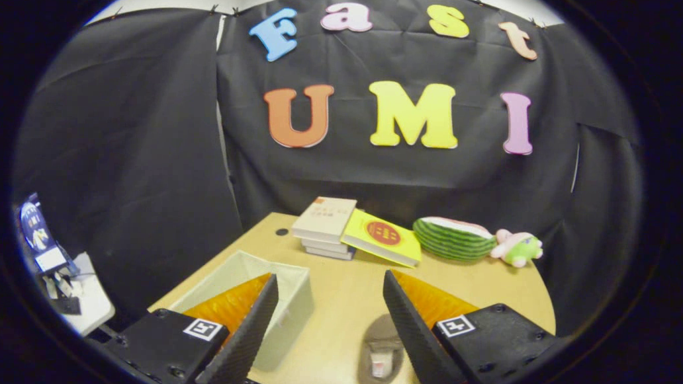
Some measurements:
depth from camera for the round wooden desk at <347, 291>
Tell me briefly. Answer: Approximately 54.9 centimeters.
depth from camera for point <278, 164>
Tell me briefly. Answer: Approximately 100.7 centimeters.
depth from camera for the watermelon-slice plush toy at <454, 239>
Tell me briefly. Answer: Approximately 60.5 centimeters.
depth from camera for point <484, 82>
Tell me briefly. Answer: Approximately 62.9 centimeters.
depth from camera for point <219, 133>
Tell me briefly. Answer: Approximately 96.6 centimeters.
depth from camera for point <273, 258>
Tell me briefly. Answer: Approximately 70.8 centimeters.
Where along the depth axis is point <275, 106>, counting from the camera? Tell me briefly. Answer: The depth is 89.8 centimeters.
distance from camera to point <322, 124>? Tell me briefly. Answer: Estimated at 88.4 centimeters.
